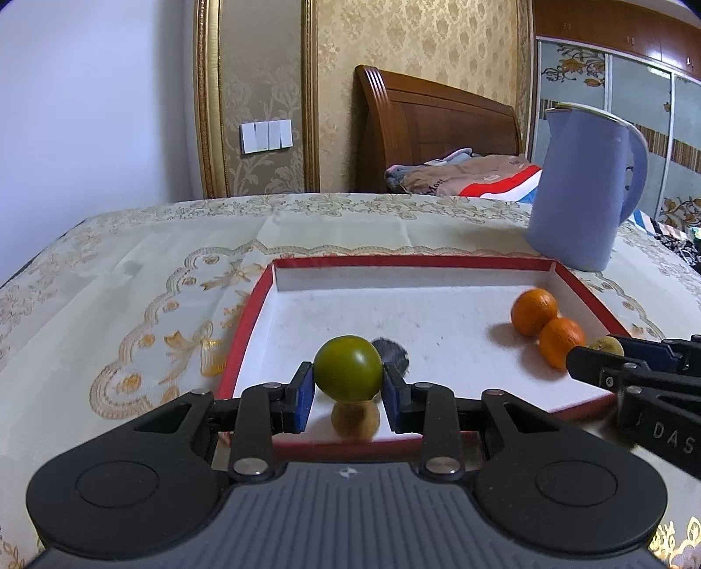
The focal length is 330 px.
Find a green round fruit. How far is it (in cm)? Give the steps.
Pixel: (346, 364)
Edge pixels: (347, 335), (347, 402)
Span in the image = 402 - 335 = 67 px
Real span ≈ 3.0 cm
Depth = focal length * real span / span in the image = 330 * 3.0 / 67 = 14.8 cm
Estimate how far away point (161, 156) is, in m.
0.771
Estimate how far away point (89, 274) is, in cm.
35.7
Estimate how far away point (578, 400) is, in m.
0.200
